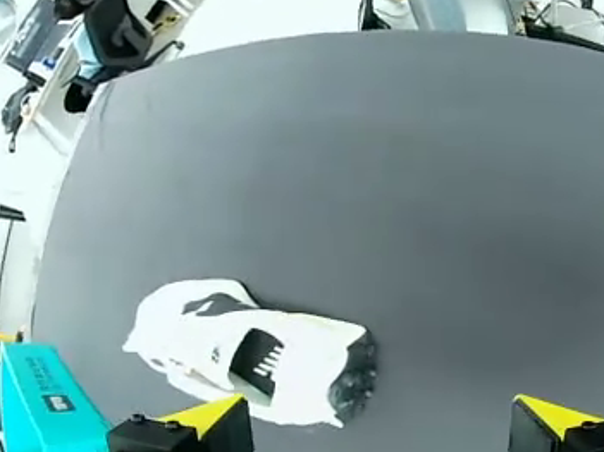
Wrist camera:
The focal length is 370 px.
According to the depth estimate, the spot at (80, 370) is 57.1 centimetres from the camera.
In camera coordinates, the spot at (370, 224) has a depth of 33.3 centimetres.
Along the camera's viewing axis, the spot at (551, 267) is 23.8 centimetres out.
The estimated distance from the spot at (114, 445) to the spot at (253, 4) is 250.5 centimetres.
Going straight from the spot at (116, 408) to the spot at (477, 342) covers 54.0 centimetres.
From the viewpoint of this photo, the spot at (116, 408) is 48.0 centimetres away.
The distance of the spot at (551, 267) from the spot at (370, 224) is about 16.6 centimetres.
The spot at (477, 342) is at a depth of 25.3 centimetres.
